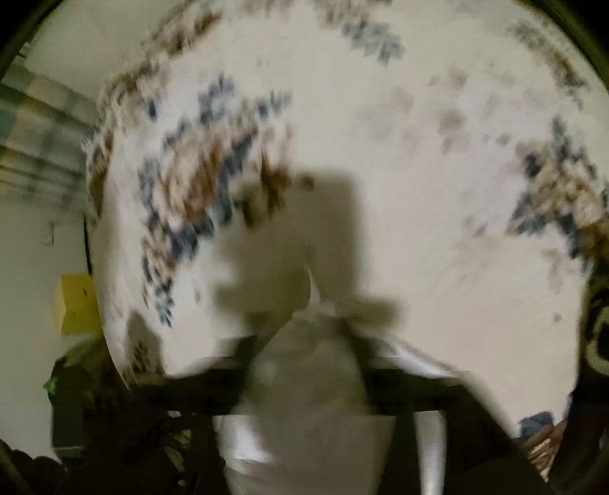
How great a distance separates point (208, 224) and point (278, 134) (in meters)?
0.106

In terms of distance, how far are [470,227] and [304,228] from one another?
0.428 feet

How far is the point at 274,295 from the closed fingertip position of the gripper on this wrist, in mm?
58

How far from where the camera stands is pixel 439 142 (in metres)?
0.150

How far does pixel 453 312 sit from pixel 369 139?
15.1 cm

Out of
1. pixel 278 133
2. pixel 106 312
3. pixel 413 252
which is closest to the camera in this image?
pixel 413 252

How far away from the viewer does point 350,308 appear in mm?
166

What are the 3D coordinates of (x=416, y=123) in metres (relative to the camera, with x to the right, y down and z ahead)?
(0.096, -0.113, 0.157)

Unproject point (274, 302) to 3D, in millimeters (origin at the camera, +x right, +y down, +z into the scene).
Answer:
(-22, 36, 182)

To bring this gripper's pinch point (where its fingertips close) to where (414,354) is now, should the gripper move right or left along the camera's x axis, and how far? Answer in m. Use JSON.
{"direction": "right", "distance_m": 0.082}

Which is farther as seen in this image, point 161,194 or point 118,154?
point 118,154

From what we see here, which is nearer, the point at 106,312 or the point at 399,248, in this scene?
the point at 399,248

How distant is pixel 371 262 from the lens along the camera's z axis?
0.164m

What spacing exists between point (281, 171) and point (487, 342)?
8.71 inches

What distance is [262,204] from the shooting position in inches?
7.56

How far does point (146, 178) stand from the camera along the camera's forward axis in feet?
0.789

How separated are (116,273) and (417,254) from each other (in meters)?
0.371

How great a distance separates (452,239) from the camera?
0.145 meters

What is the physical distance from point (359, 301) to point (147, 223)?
9.76 inches

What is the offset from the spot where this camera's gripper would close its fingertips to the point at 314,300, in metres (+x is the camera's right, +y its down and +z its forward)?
(0.008, -0.003, 0.044)

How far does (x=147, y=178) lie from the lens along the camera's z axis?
240 mm

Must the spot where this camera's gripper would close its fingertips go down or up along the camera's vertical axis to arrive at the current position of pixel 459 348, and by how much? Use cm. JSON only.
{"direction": "down", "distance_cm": 3.3}

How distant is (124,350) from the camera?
10.31 inches

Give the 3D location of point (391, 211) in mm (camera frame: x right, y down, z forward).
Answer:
(66, -33, 161)

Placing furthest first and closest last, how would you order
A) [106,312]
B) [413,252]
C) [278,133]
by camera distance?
[106,312] > [278,133] > [413,252]

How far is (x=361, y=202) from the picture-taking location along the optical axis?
0.553 feet

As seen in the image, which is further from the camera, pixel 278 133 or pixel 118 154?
pixel 118 154
